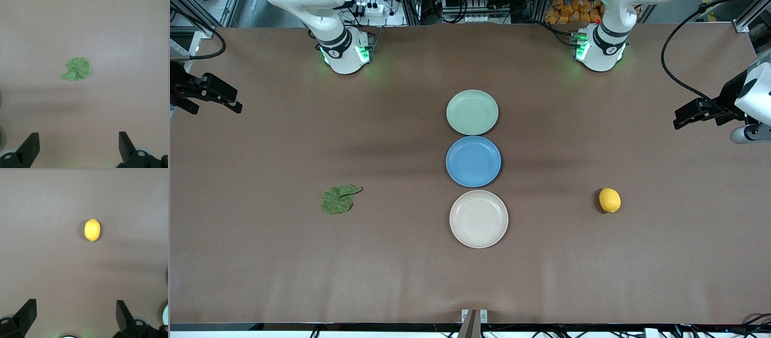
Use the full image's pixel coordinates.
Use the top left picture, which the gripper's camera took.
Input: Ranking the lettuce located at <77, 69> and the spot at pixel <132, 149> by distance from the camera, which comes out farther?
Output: The lettuce located at <77, 69>, it's more distant.
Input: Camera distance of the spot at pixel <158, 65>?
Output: It's roughly 60.6 cm from the lens.
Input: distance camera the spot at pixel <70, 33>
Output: Close to 60.8 cm.
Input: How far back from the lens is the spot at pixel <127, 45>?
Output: The spot at pixel <127, 45> sits about 60.2 cm away.
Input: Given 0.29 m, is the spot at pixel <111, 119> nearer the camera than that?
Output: nope
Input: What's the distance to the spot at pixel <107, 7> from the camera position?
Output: It's 58.6 cm away.
